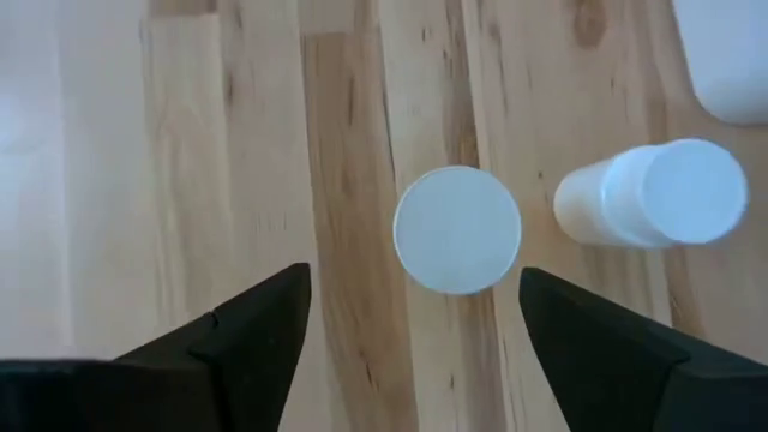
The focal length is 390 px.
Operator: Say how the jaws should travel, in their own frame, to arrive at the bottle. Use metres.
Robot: Right 0.014m; up 0.007m; forward 0.029m.
